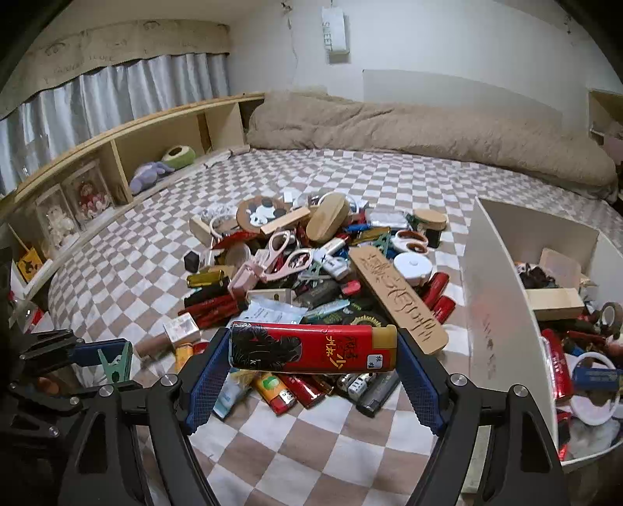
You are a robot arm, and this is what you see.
How much extra distance from the camera does the surface at (388, 446) have compared with the surface at (272, 329), in mm? Return JSON. -> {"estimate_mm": 42}
Checking: how far is the surface at (245, 187) from my camera right now, in mm? Return JSON. -> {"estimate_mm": 679}
How much distance separates the camera from the surface at (479, 339), in mm? Return JSON. -> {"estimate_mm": 184}
Which is closer to the camera if you compare the surface at (472, 143) and the surface at (388, 91)? Return JSON. -> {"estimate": "surface at (472, 143)"}
camera to the surface at (508, 279) distance pls
(Unit: mm) Return JSON. -> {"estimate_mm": 140}
Distance between the surface at (479, 339) and the surface at (472, 143) please
(Unit: mm) Return JSON. -> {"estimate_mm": 872}
